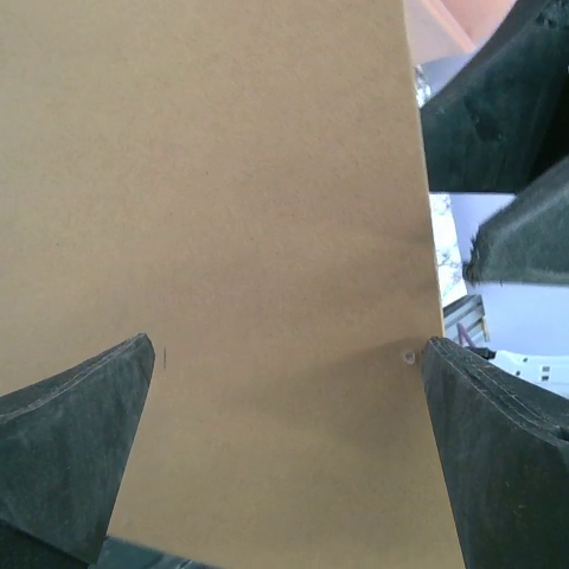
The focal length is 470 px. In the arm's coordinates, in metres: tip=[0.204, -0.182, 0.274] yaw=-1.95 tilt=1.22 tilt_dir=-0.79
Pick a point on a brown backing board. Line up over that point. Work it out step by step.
Brown backing board: pixel (196, 172)
Going straight down, the gripper lands at: (195, 352)
Offset right in the image ≈ -0.010 m
Offset up in the image ≈ 0.069 m
Image right, in the arm's axes = (cos(yaw), sin(yaw)) = (cos(-1.95), sin(-1.95)) = (-0.370, -0.929)
Image up, in the arm's axes = (-sin(yaw), cos(yaw)) = (0.929, -0.370)
Move = offset right × image right + offset up × image up = -0.010 × (-0.370, -0.929) + 0.069 × (0.929, -0.370) = (0.068, -0.016) m
New position = tip + move = (0.204, -0.182) + (0.068, -0.016) = (0.272, -0.198) m
Distance to move = √(0.068² + (-0.016)²) = 0.070 m
Lined up before moving (within 0.02 m)? 0.070 ≥ 0.02, so no
